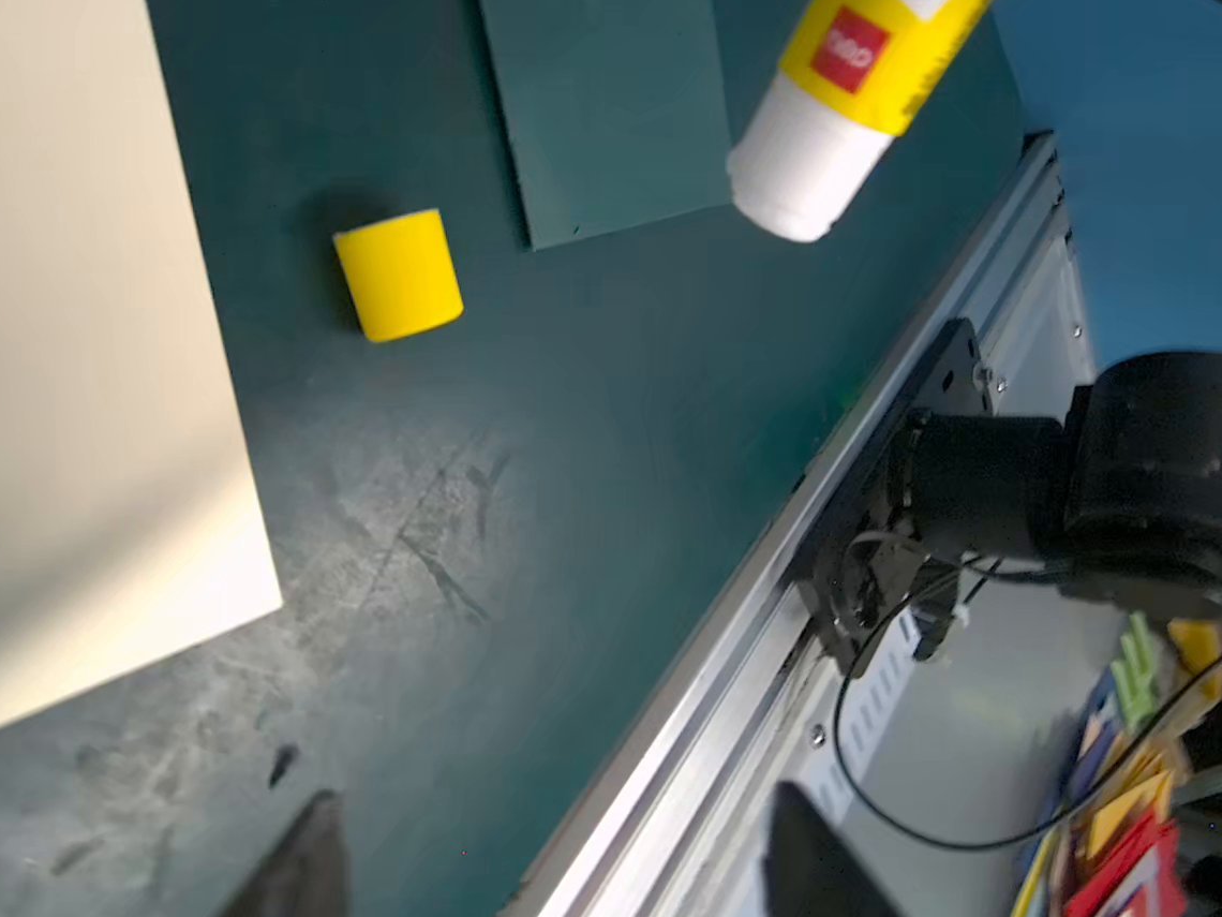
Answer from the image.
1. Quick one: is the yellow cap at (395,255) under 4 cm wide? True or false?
true
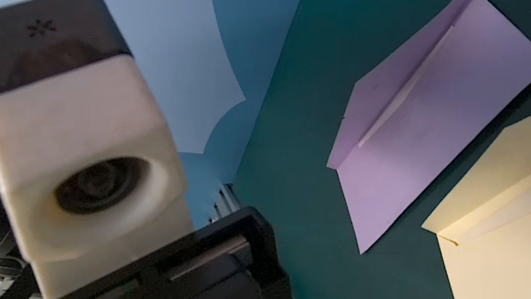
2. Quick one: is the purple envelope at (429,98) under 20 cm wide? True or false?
true
